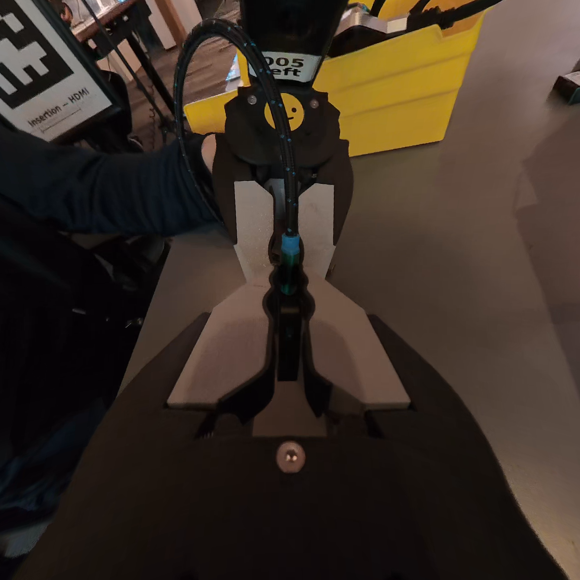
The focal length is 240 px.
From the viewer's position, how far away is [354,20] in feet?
0.613

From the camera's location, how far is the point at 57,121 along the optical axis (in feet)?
1.773

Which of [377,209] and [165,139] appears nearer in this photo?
[377,209]

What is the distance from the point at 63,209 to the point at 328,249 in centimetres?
36.2

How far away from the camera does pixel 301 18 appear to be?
0.336ft

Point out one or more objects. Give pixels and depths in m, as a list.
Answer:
- small dark box (568,85): 0.241 m
- hdmi plug (288,251): 0.130 m
- table (455,298): 0.182 m
- switch (287,345): 0.141 m
- framed sign (40,72): 0.486 m
- yellow bin (392,94): 0.232 m

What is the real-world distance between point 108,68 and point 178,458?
4.256 meters

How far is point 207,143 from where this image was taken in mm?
216

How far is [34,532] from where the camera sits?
491 mm

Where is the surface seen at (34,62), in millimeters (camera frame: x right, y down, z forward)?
(-498, -444, 475)

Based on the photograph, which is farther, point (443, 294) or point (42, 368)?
point (42, 368)

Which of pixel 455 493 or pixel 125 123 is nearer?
pixel 455 493

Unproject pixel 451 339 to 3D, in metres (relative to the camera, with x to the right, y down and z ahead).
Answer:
(0.113, 0.035, 0.169)

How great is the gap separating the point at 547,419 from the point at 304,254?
166 mm

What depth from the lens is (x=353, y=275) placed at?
0.218 meters

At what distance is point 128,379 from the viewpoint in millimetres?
233

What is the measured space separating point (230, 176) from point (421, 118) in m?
0.220

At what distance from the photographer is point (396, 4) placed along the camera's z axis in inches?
12.28
